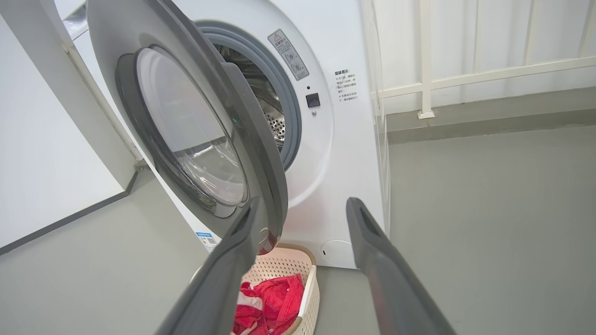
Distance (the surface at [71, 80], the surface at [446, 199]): 1951 mm.
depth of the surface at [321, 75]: 341 mm.
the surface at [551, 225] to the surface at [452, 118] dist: 552 mm.
